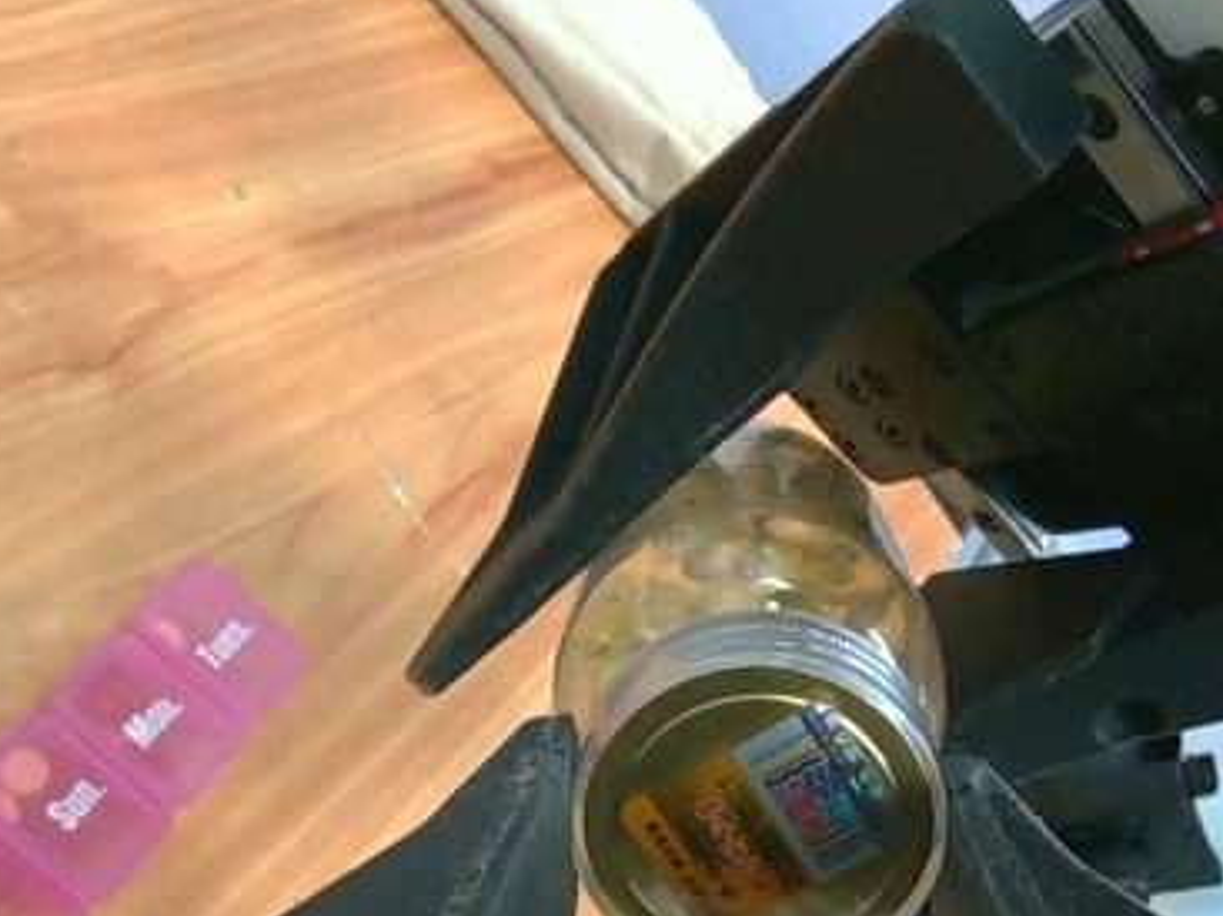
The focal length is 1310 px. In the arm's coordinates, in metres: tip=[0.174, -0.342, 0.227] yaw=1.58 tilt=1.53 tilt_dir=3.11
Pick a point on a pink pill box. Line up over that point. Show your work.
Pink pill box: at (31, 787)
Going straight down, the gripper lands at: (762, 776)
Error right in the image ≈ -0.029 m
Error up in the image ≈ 0.056 m
Image right, in the arm's axes = (cos(yaw), sin(yaw)) = (cos(1.58), sin(1.58)) = (-0.009, 1.000)
Image up, in the arm's axes = (-sin(yaw), cos(yaw)) = (-1.000, -0.009)
Move = error right × image right + error up × image up = -0.029 × (-0.009, 1.000) + 0.056 × (-1.000, -0.009) = (-0.056, -0.030) m
New position = tip + move = (0.174, -0.342) + (-0.056, -0.030) = (0.118, -0.372) m
Length of the move = √((-0.056)² + (-0.030)²) = 0.064 m
Lined up before moving (within 0.02 m)? 0.064 ≥ 0.02, so no
